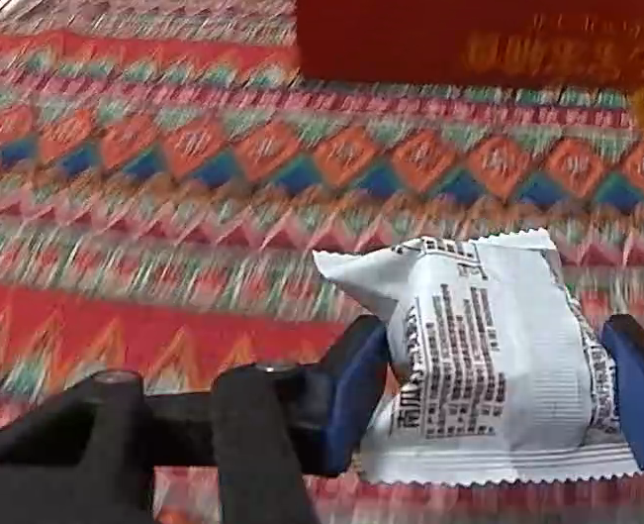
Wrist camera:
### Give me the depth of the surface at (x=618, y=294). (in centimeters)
approximately 26.2 centimeters

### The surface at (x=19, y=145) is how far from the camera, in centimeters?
approximately 34.6 centimeters

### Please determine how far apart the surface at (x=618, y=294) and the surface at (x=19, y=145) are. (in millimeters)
approximately 284 millimeters

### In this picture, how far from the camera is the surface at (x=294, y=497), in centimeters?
approximately 7.6 centimeters

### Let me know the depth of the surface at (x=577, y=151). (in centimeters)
approximately 33.1 centimeters

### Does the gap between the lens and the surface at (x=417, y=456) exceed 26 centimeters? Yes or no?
no

